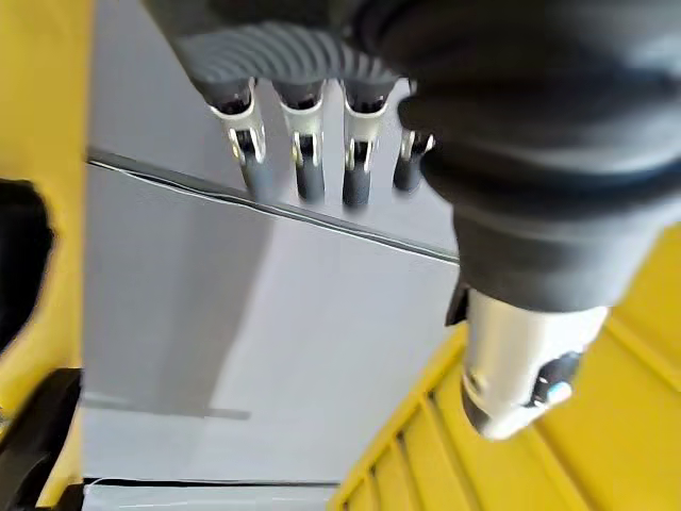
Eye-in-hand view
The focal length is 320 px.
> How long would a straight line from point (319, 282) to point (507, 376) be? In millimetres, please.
That's roughly 698 millimetres.
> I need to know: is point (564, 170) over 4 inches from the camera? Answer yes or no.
no
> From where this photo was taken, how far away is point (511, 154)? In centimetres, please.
The depth is 6.6 centimetres.
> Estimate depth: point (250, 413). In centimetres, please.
Roughly 110.1 centimetres.
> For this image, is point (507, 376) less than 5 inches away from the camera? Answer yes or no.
no
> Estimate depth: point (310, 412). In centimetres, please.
Roughly 118.2 centimetres from the viewpoint.
